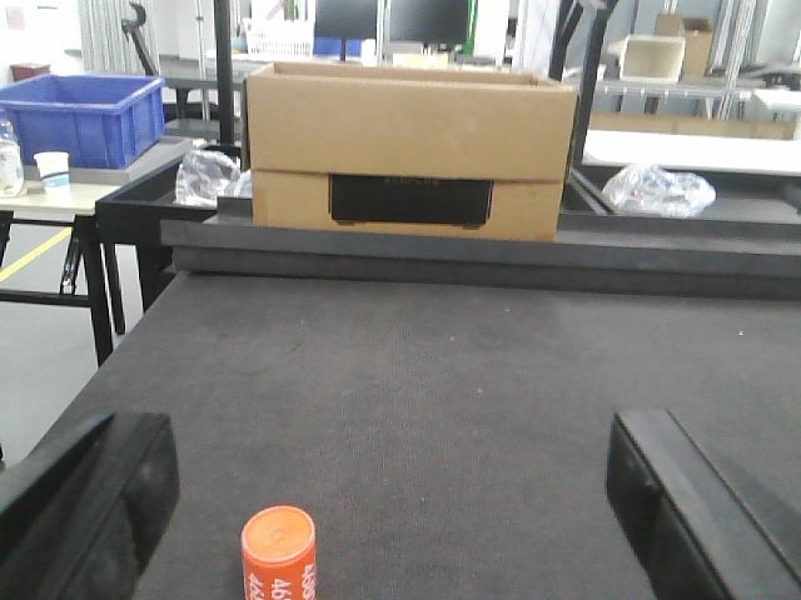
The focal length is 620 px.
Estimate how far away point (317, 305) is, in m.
0.831
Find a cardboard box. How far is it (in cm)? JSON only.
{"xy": [408, 149], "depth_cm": 92.7}
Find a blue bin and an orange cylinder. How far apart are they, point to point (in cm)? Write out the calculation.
Blue bin: at (83, 114), depth ≈ 153.2 cm
Orange cylinder: at (278, 559), depth ≈ 38.9 cm
Gap in the image plane ≈ 87.4 cm
Depth gap = 153.2 - 38.9 = 114.3 cm
Total distance = sqrt(gap in the image plane^2 + depth gap^2) = sqrt(87.4^2 + 114.3^2) = 143.9 cm
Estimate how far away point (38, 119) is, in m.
1.521
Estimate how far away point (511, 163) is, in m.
0.929
